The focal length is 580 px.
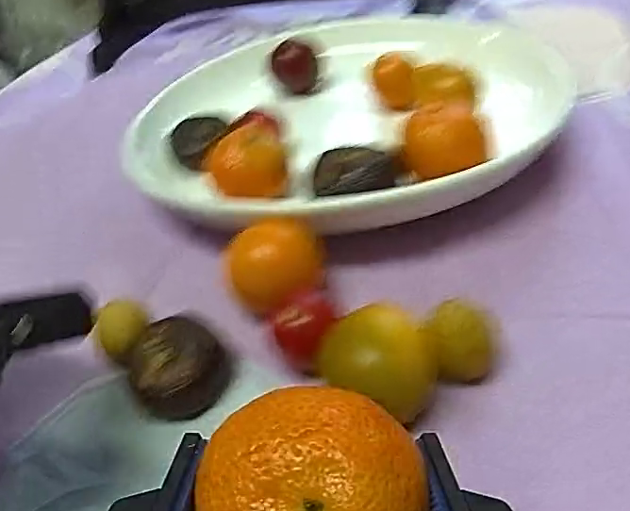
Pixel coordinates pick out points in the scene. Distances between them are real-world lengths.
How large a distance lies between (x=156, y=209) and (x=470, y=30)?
0.796 ft

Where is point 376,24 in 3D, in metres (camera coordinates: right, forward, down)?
(0.046, 0.413, -0.175)

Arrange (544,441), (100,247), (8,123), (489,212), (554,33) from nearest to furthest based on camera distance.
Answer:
(544,441)
(489,212)
(100,247)
(554,33)
(8,123)

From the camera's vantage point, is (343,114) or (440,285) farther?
(343,114)

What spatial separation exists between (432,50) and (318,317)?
0.27 metres

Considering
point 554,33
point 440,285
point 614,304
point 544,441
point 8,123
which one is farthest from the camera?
point 8,123

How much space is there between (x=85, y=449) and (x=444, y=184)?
6.89 inches

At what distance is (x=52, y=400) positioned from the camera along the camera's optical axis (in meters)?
0.23

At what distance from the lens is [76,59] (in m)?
0.61

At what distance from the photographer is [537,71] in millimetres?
321

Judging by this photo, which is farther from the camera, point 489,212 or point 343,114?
point 343,114

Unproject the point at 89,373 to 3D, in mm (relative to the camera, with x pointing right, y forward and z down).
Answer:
(-98, 235, 50)

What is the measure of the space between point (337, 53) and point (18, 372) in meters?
0.31

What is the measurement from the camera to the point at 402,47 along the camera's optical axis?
0.40 metres

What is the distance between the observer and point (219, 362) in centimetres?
20.8

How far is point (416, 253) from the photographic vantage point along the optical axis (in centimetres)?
25.3

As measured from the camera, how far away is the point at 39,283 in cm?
29.3

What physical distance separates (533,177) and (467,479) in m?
0.17

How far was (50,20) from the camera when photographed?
1426 millimetres

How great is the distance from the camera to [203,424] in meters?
0.20

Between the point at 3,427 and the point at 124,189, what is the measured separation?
17.4 cm

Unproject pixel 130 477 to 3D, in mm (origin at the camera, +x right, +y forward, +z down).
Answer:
(-67, 191, 79)

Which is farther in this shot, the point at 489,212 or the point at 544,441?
the point at 489,212
